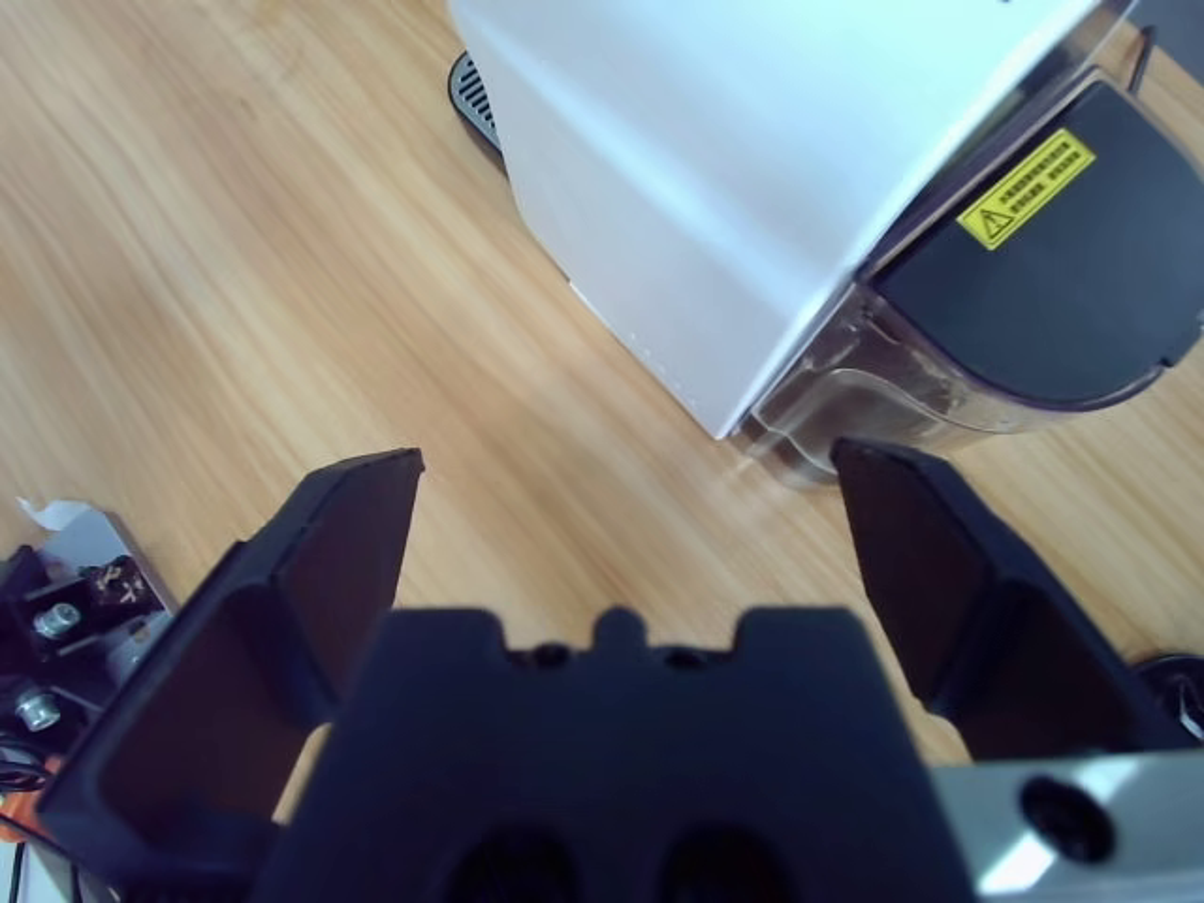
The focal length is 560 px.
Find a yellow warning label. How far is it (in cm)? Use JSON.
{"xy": [1026, 189], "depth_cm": 14.8}
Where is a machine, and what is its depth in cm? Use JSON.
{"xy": [753, 170], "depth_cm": 14.5}
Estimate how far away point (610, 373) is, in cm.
31.7
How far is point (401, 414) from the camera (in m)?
0.31
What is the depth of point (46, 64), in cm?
35.4
